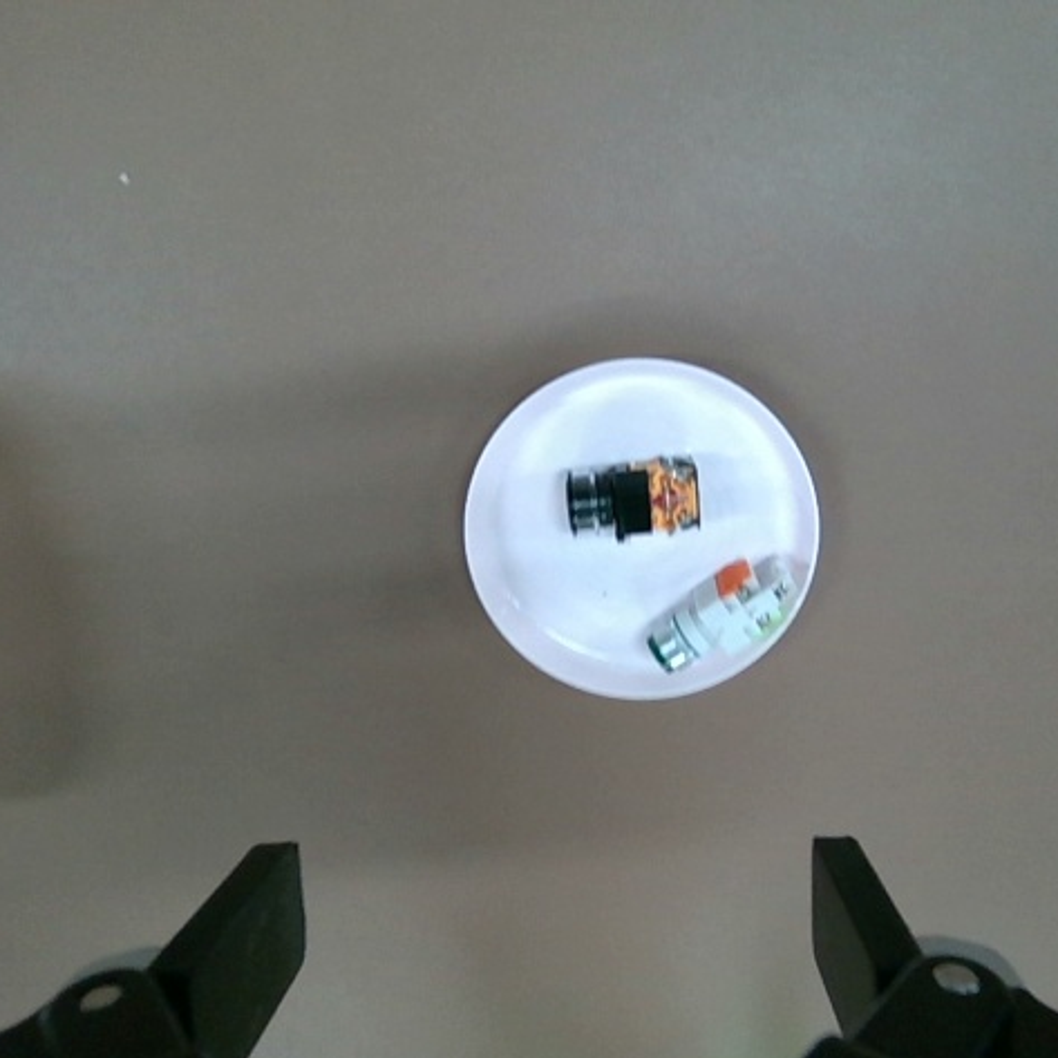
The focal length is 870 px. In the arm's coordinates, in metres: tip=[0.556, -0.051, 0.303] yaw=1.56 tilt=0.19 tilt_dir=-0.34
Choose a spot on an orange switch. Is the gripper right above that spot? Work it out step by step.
Orange switch: pixel (640, 504)
Where the gripper would land: (620, 496)
Gap right in the picture ≈ 0.010 m
Gap up in the picture ≈ -0.004 m
Picture right, in the arm's axes = (cos(yaw), sin(yaw)) = (cos(1.56), sin(1.56)) = (0.011, 1.000)
Picture up, in the arm's axes = (-sin(yaw), cos(yaw)) = (-1.000, 0.011)
Move = gap right × picture right + gap up × picture up = 0.010 × (0.011, 1.000) + (-0.004) × (-1.000, 0.011) = (0.004, 0.010) m
Goal = tip + move = (0.556, -0.051) + (0.004, 0.010) = (0.560, -0.041) m
Distance to move = √(0.004² + 0.010²) = 0.011 m
Lined up (within 0.02 m)? 0.011 < 0.02, so yes
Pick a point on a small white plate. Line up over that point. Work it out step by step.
Small white plate: pixel (542, 611)
Where the gripper would land: (620, 496)
Gap right in the picture ≈ -0.045 m
Gap up in the picture ≈ -0.072 m
Picture right, in the arm's axes = (cos(yaw), sin(yaw)) = (cos(1.56), sin(1.56)) = (0.011, 1.000)
Picture up, in the arm's axes = (-sin(yaw), cos(yaw)) = (-1.000, 0.011)
Move = gap right × picture right + gap up × picture up = -0.045 × (0.011, 1.000) + (-0.072) × (-1.000, 0.011) = (0.072, -0.046) m
Goal = tip + move = (0.556, -0.051) + (0.072, -0.046) = (0.628, -0.097) m
Distance to move = √(0.072² + (-0.046)²) = 0.085 m
Lined up before the move (within 0.02 m)? 0.085 ≥ 0.02, so no
